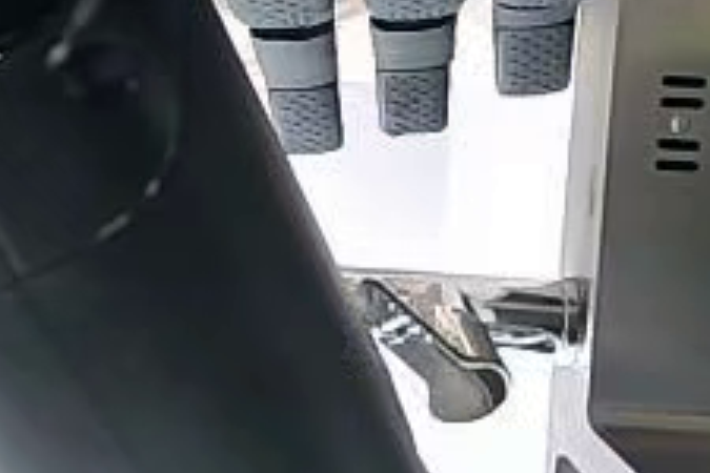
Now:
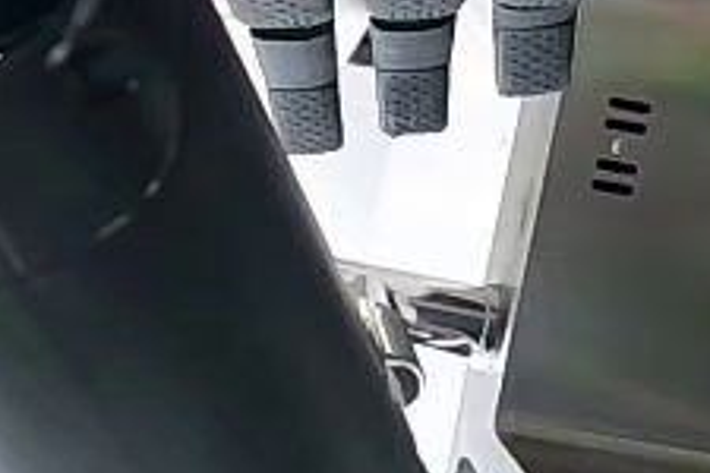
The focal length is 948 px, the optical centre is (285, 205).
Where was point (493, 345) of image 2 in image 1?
[576, 338]
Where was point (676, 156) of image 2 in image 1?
out of view
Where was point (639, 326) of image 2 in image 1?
out of view
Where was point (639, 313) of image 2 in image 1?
out of view
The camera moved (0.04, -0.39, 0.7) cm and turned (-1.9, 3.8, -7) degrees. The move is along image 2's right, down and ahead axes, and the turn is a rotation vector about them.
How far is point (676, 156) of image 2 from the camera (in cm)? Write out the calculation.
Same point in image 1: out of view, so can't triangulate
Depth ≈ 42.8 cm
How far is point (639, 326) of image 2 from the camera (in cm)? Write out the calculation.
Same point in image 1: out of view, so can't triangulate
Depth ≈ 42.9 cm
